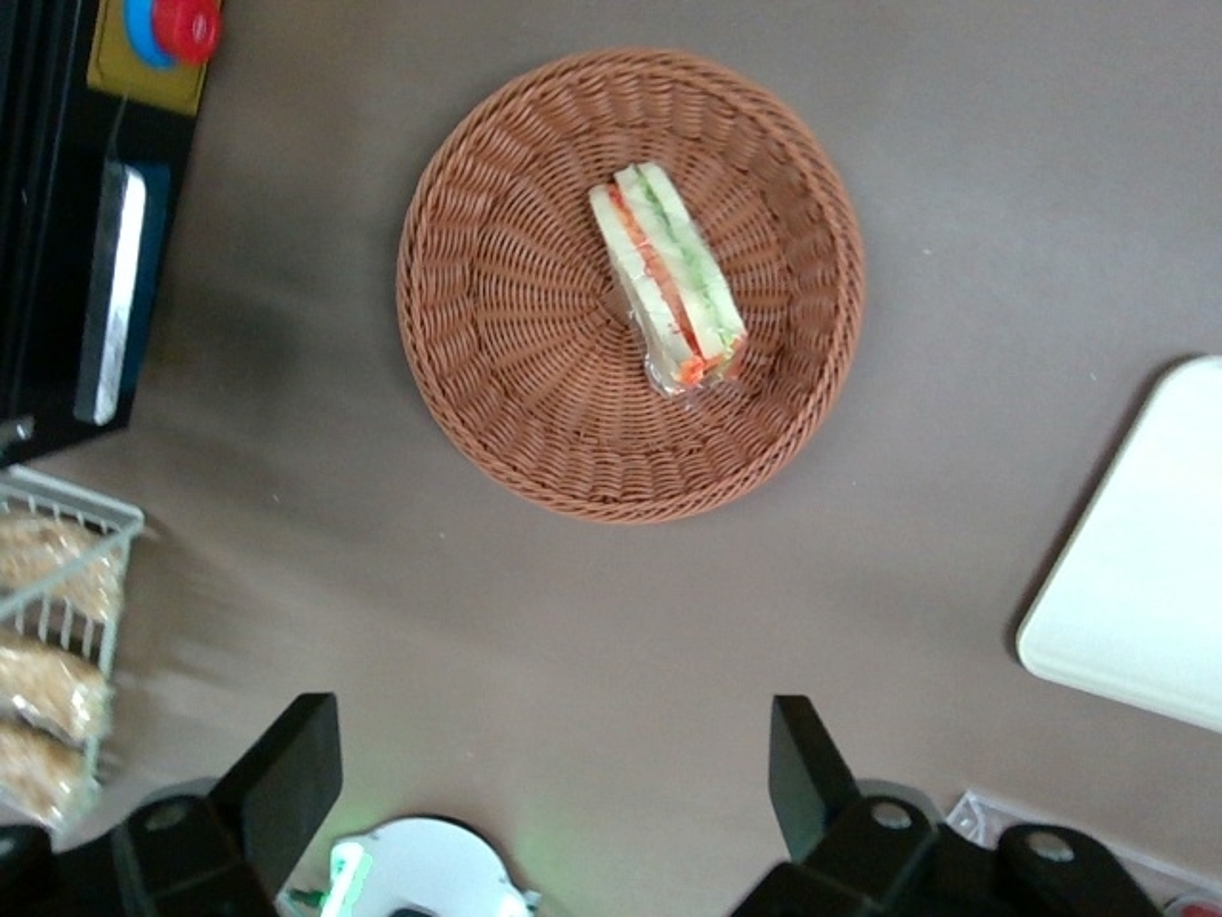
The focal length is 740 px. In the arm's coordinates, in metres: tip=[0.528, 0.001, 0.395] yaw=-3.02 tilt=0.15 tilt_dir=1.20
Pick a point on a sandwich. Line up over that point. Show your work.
Sandwich: pixel (663, 281)
Spot straight below the gripper: (633, 383)
Offset right in the image ≈ 0.021 m
Offset up in the image ≈ 0.075 m
Image right, in the arm's axes = (cos(yaw), sin(yaw)) = (cos(-3.02), sin(-3.02)) = (-0.993, -0.121)
Image up, in the arm's axes = (-sin(yaw), cos(yaw)) = (0.121, -0.993)
Move = offset right × image right + offset up × image up = 0.021 × (-0.993, -0.121) + 0.075 × (0.121, -0.993) = (-0.012, -0.077) m
New position = tip + move = (0.528, 0.001) + (-0.012, -0.077) = (0.516, -0.076) m
Length of the move = √((-0.012)² + (-0.077)²) = 0.078 m
Lined up before the move (within 0.02 m)? 0.078 ≥ 0.02, so no
